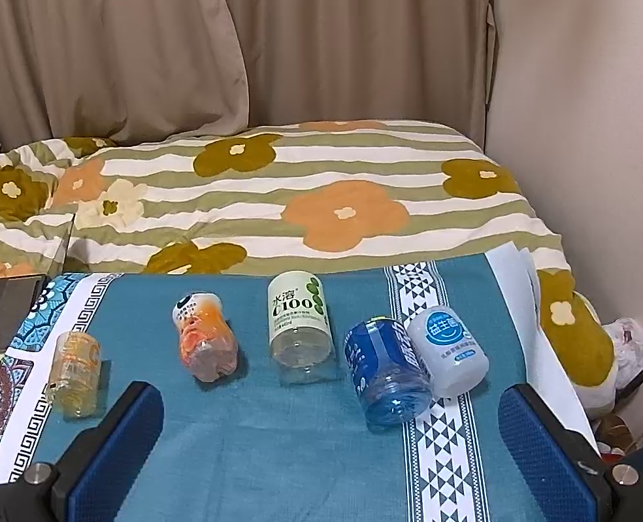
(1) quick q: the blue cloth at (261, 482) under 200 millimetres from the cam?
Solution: no
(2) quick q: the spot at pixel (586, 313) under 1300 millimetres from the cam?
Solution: yes
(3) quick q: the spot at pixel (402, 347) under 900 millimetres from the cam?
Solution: yes
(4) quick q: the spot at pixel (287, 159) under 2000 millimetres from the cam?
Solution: yes
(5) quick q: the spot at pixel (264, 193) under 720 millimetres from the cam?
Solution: no
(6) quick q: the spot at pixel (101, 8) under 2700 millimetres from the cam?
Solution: yes
